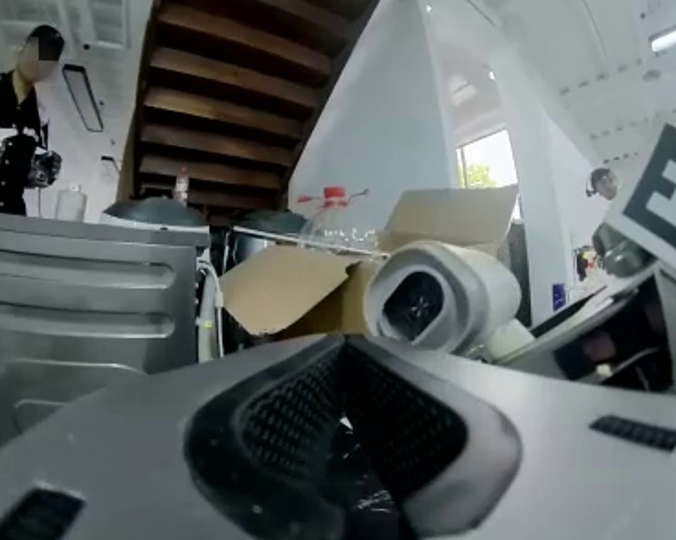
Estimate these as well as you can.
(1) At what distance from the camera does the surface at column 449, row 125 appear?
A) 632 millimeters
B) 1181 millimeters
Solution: B)
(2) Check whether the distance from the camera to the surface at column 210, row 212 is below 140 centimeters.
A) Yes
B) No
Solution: B)
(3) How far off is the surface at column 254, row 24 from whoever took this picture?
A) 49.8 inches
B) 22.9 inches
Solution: A)
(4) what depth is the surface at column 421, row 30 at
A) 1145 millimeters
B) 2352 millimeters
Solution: A)
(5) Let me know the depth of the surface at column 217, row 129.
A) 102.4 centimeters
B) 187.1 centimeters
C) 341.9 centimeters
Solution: B)
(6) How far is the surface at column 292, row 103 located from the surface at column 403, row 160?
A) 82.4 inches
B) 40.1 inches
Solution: B)
